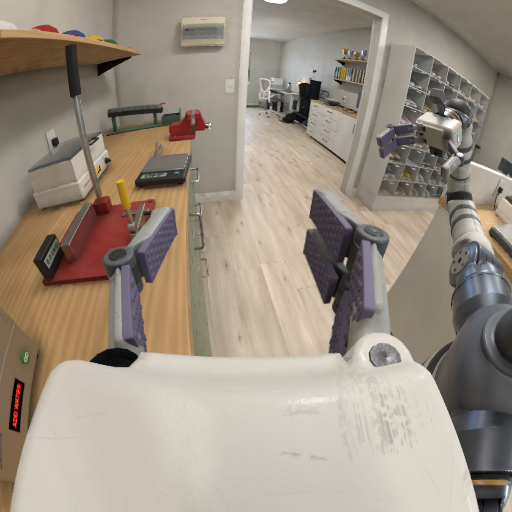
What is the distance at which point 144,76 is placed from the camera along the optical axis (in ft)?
4.336

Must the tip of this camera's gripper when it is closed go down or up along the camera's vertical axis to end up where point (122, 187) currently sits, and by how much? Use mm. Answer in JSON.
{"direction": "up", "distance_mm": 105}

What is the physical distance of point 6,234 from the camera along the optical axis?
0.450 m

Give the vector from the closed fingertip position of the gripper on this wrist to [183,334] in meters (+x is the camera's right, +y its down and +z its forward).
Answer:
(-0.101, 0.131, 0.202)

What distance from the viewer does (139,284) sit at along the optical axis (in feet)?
0.320

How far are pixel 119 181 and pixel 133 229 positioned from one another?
101 millimetres

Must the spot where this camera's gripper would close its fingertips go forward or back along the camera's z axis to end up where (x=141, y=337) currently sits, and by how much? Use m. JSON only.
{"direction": "back", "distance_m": 0.061}

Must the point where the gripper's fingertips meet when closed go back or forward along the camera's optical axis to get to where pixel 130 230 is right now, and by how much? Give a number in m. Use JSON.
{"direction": "forward", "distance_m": 0.287}

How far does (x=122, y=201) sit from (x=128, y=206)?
0.62 inches

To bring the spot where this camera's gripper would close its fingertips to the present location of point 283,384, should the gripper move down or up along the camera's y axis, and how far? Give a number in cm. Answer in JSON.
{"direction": "down", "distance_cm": 3.5}

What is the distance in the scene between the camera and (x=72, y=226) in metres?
0.408

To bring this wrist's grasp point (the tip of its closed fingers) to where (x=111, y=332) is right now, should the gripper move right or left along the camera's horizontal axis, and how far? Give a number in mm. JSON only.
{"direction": "left", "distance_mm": 38}

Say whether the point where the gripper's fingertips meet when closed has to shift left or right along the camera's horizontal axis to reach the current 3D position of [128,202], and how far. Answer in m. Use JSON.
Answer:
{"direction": "left", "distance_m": 0.223}

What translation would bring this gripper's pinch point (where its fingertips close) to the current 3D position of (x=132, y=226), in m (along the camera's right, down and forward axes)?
(-0.230, -0.043, 0.284)

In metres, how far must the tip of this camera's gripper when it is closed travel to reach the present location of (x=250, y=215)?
2.035

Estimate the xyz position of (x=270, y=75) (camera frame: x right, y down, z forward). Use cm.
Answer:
(48.6, -604.8, 637.7)

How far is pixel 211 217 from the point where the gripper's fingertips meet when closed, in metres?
2.015

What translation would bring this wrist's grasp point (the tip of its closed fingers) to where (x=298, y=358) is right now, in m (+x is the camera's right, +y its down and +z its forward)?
(0.016, 0.034, -0.085)

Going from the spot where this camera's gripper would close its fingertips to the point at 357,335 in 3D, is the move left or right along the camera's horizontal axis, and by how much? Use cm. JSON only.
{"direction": "right", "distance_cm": 3.4}
